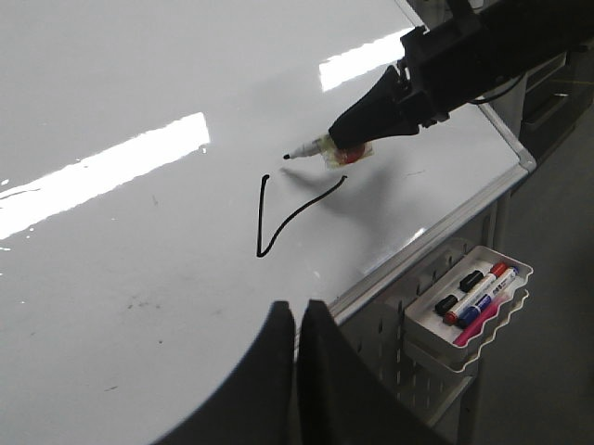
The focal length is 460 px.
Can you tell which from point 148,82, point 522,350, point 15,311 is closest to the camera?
point 15,311

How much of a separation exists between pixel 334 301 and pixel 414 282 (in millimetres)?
217

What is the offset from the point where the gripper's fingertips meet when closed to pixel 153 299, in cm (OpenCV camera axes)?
(-10.7, 3.9, 22.8)

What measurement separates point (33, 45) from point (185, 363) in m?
0.290

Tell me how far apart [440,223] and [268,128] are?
0.686ft

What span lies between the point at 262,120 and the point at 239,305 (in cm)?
18.7

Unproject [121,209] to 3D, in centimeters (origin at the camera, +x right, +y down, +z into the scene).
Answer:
(-13.9, 0.4, 36.2)

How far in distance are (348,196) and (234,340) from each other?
0.605 feet

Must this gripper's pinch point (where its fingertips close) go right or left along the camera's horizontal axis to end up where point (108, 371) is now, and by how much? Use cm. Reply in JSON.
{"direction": "left", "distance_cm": 12.8}

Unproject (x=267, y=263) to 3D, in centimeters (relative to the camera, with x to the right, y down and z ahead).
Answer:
(-2.6, 5.1, 39.4)

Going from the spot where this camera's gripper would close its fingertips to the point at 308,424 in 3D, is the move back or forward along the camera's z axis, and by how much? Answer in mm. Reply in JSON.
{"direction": "back", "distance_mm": 33}

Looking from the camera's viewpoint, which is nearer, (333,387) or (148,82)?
(333,387)

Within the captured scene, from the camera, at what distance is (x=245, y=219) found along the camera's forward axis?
0.403 metres

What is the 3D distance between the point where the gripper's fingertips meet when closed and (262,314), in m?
0.264

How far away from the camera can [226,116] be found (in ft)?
1.445

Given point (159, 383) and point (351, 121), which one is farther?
point (351, 121)

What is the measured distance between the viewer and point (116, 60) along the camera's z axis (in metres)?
0.415

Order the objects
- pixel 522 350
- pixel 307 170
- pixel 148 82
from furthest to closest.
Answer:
pixel 522 350 > pixel 307 170 > pixel 148 82

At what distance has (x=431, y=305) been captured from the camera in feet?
1.988

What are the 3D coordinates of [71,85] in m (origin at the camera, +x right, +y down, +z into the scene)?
(-0.190, -0.099, 0.387)

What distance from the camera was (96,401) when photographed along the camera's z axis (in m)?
0.304

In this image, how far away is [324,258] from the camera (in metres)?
0.418

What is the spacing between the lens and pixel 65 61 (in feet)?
1.292

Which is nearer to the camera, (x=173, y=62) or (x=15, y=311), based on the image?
(x=15, y=311)

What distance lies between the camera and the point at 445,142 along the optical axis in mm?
555

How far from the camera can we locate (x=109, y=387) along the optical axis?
0.310 m

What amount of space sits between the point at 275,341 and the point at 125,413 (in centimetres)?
26.9
